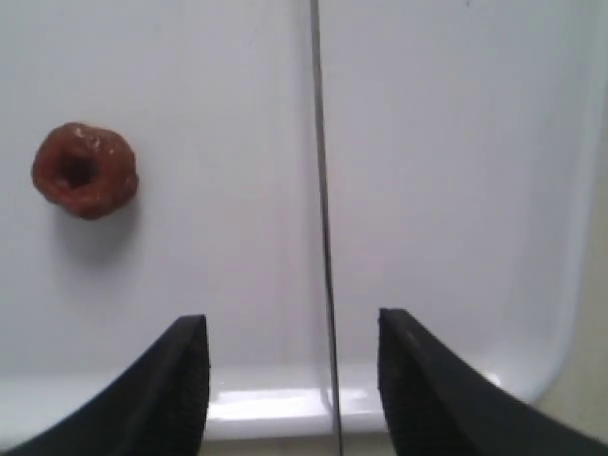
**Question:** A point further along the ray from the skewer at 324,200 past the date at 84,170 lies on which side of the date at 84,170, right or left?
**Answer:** Left.

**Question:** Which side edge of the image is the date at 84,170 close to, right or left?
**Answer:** Left.

